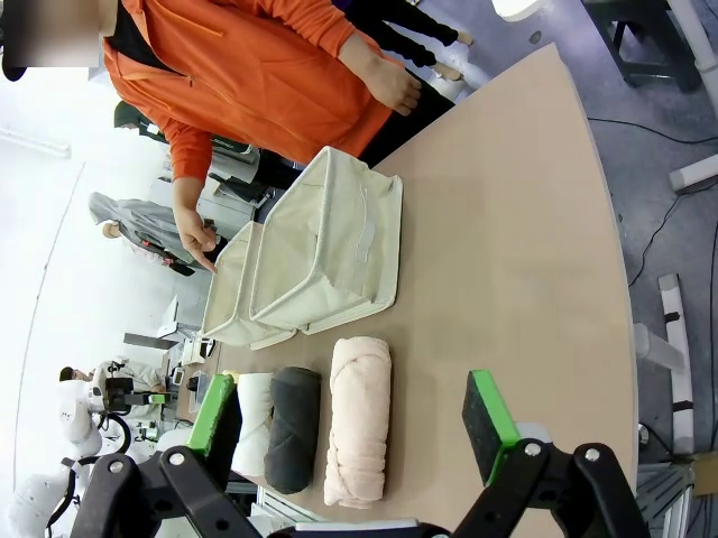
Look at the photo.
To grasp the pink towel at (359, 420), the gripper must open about 7.2 centimeters.
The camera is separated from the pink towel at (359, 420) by 46.7 centimeters.
